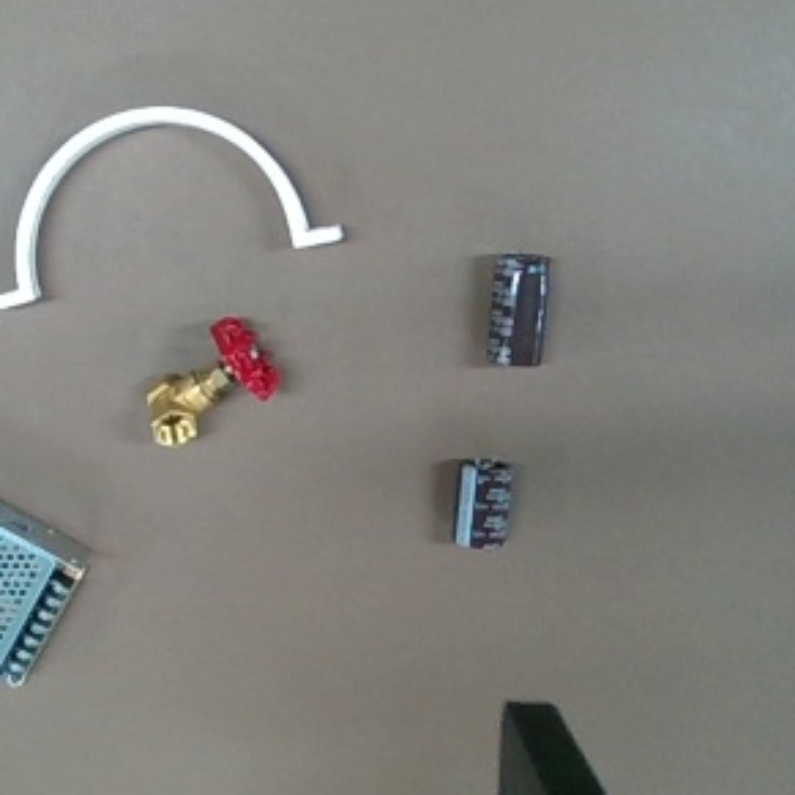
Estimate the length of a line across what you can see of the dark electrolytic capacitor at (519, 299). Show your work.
Actual span ≈ 6.1 cm
Opposite edges: (515, 365), (522, 254)
Apparent span = √((522 − 515)² + (365 − 254)²) = 111 px
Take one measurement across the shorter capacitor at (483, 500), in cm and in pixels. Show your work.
Actual span ≈ 5.1 cm
Opposite edges: (480, 549), (487, 459)
Apparent span = √((487 − 480)² + (549 − 459)²) = 90 px
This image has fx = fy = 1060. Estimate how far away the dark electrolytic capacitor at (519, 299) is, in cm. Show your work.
Distance from the camera = focal length × actual span ÷ apparent span = 1060 × 6.1 ÷ 111 = 58.3 cm
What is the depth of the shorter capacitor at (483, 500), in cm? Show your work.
Distance from the camera = focal length × actual span ÷ apparent span = 1060 × 5.1 ÷ 90 = 60.1 cm
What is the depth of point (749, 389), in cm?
61.2
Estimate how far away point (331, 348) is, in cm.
61.3
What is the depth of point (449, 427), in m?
0.618
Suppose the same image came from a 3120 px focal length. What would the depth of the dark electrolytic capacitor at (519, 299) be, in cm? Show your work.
Distance from the camera = focal length × actual span ÷ apparent span = 3120 × 6.1 ÷ 111 = 171.5 cm
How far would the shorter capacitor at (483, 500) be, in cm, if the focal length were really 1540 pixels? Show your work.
Distance from the camera = focal length × actual span ÷ apparent span = 1540 × 5.1 ÷ 90 = 87.3 cm
